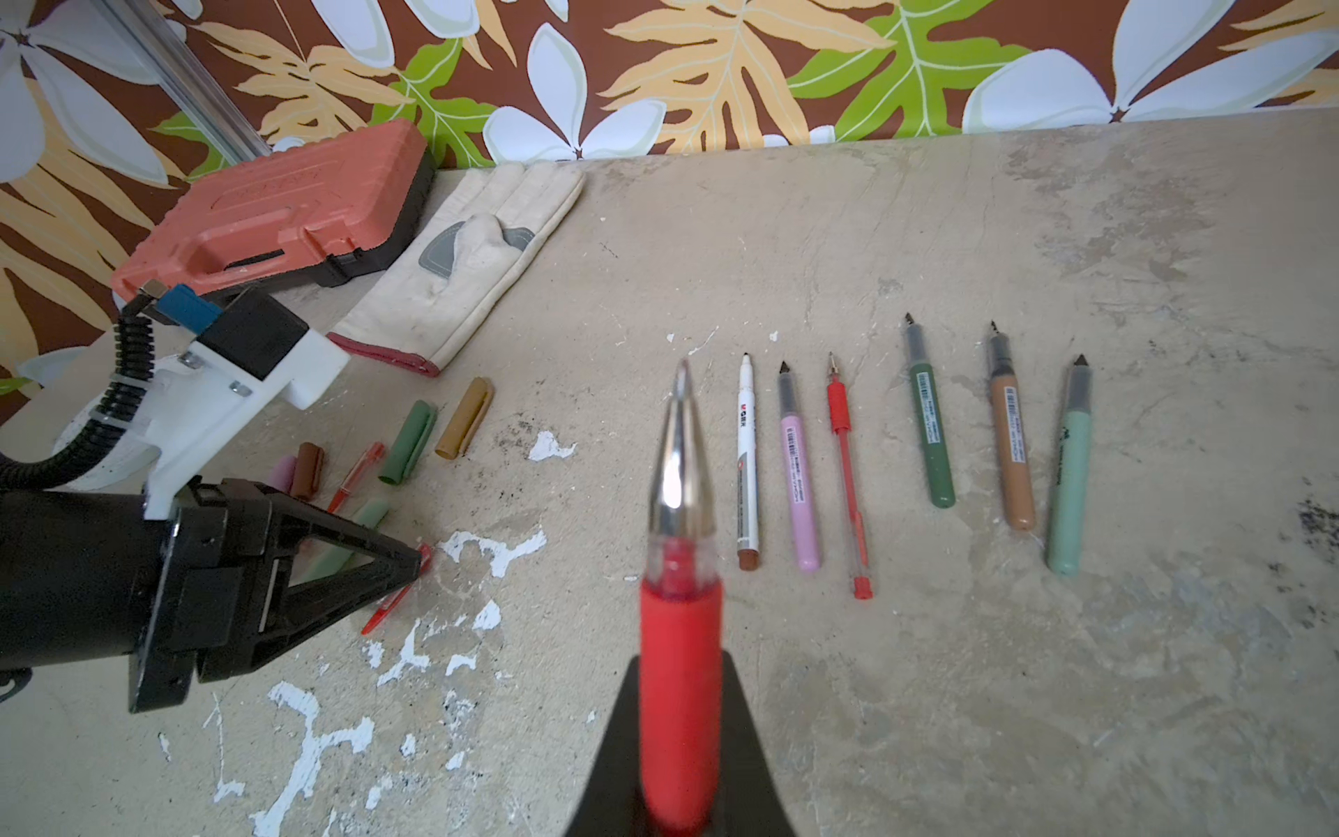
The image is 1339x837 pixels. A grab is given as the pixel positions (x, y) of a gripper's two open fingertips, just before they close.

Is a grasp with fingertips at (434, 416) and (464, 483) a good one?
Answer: No

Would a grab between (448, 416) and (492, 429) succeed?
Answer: Yes

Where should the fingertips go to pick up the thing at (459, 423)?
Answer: [[437, 476], [498, 374]]

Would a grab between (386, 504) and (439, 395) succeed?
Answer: Yes

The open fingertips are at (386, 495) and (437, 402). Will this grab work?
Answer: Yes

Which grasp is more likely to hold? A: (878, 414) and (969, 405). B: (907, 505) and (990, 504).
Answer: A

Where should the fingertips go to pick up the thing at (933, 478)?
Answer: [[891, 400], [954, 400]]

